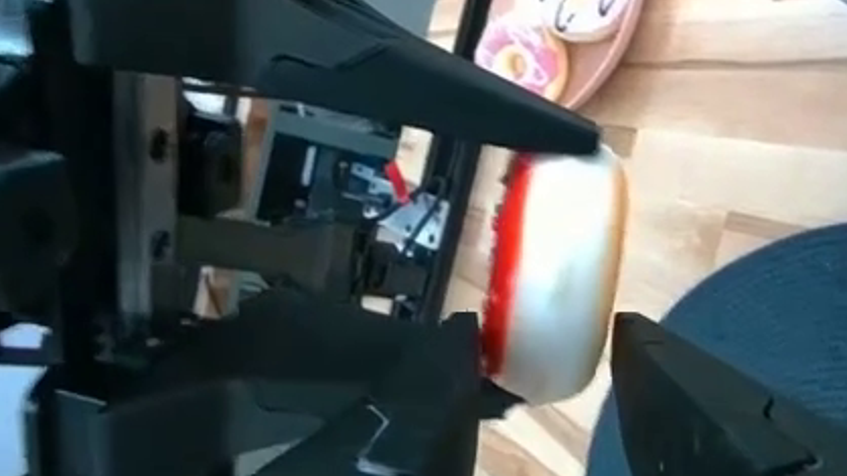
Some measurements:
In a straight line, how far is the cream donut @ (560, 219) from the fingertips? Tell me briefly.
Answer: Distance from the claw tips to the cream donut @ (560, 219) is estimated at 1.0 inches.
